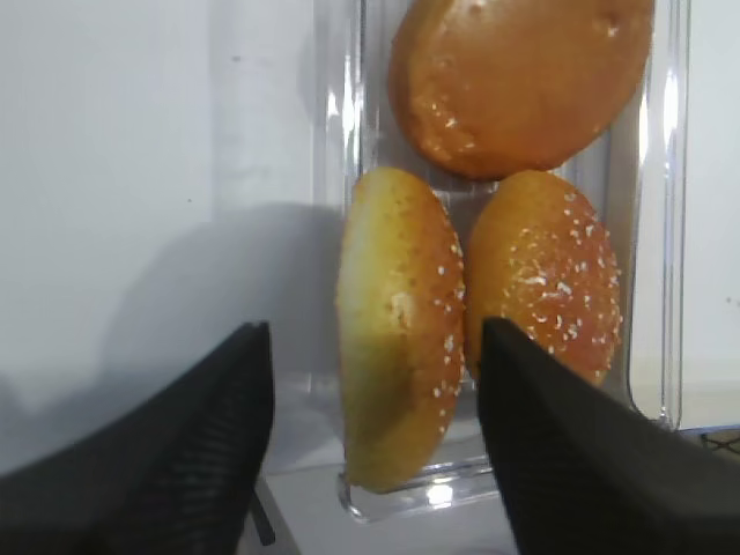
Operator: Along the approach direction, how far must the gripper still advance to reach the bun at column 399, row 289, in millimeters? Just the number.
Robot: 18
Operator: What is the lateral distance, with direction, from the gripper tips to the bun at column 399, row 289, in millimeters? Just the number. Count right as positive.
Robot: 6
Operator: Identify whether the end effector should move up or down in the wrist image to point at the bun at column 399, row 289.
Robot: up
